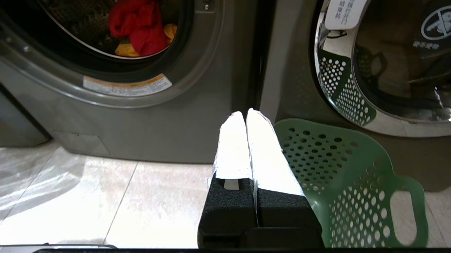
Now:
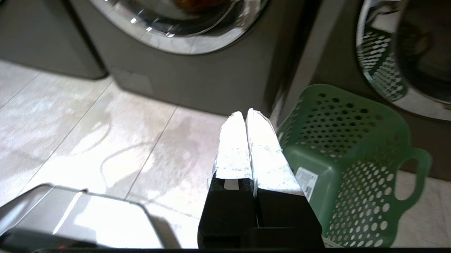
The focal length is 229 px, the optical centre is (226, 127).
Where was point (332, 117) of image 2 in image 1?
[306, 150]
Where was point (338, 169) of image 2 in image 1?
[324, 202]
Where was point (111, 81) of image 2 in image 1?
[57, 146]
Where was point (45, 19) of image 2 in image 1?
out of view
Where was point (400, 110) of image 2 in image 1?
[369, 132]
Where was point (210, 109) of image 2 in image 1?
[175, 159]
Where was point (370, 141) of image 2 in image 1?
[351, 170]
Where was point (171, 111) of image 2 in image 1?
[131, 169]
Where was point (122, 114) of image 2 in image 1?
[73, 182]
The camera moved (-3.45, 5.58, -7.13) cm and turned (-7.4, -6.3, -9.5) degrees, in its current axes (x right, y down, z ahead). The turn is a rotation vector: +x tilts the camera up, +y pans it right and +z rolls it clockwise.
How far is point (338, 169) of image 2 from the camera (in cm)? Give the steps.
In image 1: (324, 202)
Lens distortion: small
Corrected for the turn = (324, 202) rotated by (7.4, 6.3, 9.5) degrees = (339, 191)
Shift in y = 191 − 169 = 22 px
Pixels from centre = 191 − 127 = 64 px
Depth = (focal length × move down − pixels from centre × move ahead) / shift = (229 × 5.58 − 64 × (-7.13)) / 22 = (1277.82 − (-456.32)) / 22 = 1734.14 / 22 = 78.8 cm
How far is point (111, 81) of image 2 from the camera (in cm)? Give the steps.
In image 1: (57, 146)
Lens distortion: small
Corrected for the turn = (57, 146) rotated by (7.4, 6.3, 9.5) degrees = (94, 92)
Shift in x = 94 − 111 = -17 px
Pixels from centre = 94 − 226 = -132 px
Depth = (focal length × move right − pixels from centre × move ahead) / shift = (229 × (-3.45) − (-132) × (-7.13)) / (-17) = (-790.05 − 941.16) / (-17) = -1731.21 / (-17) = 101.8 cm
